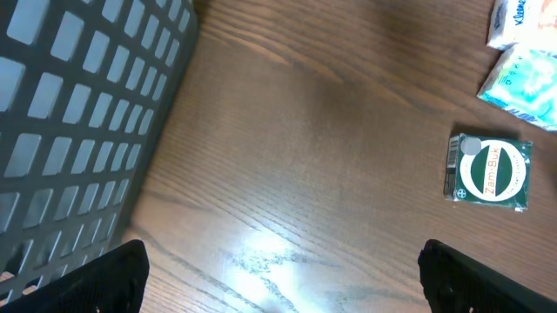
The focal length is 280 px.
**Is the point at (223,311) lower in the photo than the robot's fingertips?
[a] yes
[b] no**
[a] yes

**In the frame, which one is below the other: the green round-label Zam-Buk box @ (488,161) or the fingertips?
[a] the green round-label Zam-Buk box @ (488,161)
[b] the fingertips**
[b] the fingertips

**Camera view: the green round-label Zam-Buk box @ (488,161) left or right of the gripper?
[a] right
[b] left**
[a] right

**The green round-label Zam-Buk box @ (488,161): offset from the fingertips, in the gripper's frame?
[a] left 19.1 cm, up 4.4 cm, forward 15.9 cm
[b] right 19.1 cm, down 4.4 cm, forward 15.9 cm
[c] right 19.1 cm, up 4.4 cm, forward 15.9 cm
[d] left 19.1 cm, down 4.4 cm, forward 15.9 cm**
[b] right 19.1 cm, down 4.4 cm, forward 15.9 cm

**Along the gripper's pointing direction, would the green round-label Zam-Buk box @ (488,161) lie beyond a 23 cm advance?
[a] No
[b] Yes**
[a] No

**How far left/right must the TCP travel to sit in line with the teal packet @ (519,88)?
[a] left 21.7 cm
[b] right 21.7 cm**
[b] right 21.7 cm

